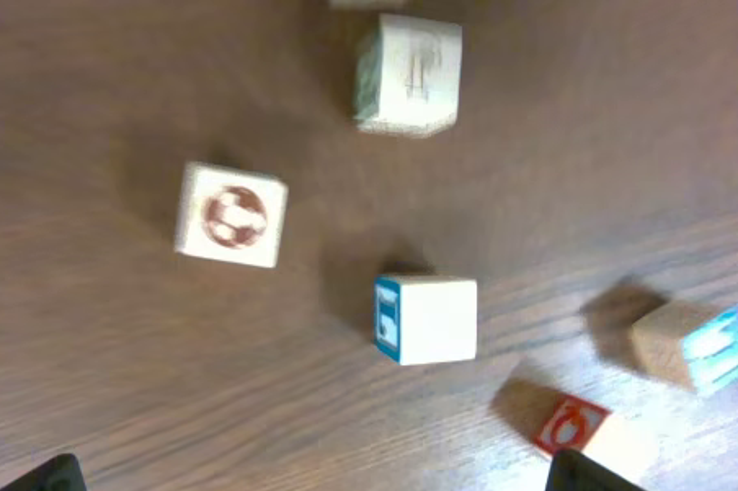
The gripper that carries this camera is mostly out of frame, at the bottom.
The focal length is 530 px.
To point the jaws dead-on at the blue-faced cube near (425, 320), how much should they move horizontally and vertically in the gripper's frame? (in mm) Go 40 millimetres right and 24 millimetres down.
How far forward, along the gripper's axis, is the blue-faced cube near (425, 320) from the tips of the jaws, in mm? The blue-faced cube near (425, 320) is 104 millimetres ahead.
